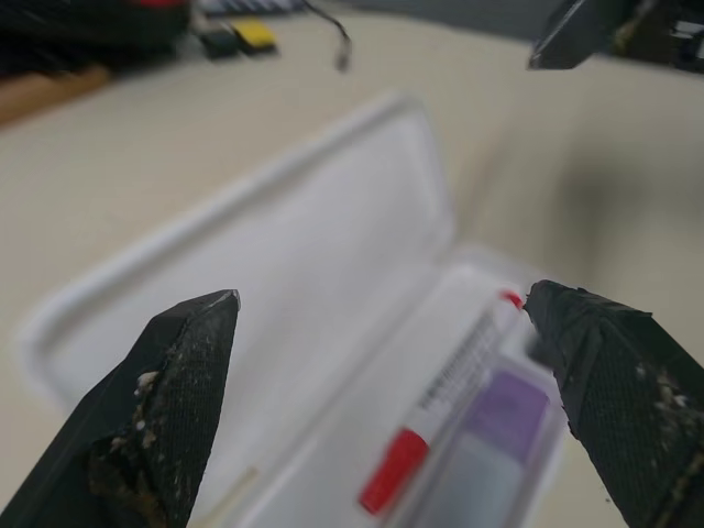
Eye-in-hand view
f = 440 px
please estimate depth for the point at column 338, row 332
A: 2 inches
B: 4 inches
C: 8 inches
D: 1 inch
=> C
For this image, determine the depth of the red marker located at column 440, row 408.
A: 31 inches
B: 3 inches
C: 15 inches
D: 7 inches
=> D
Range to the purple-capped marker located at column 502, row 421?
A: 25 inches
B: 4 inches
C: 7 inches
D: 13 inches
=> C
Estimate the distance between the camera and the point at column 76, row 312.
A: 5 inches
B: 3 inches
=> A
Quick one: depth of the point at column 452, row 371?
A: 8 inches
B: 2 inches
C: 4 inches
D: 1 inch
=> A
closer one? the point at column 571, row 64 / the point at column 400, row 180
A: the point at column 400, row 180
B: the point at column 571, row 64
=> B
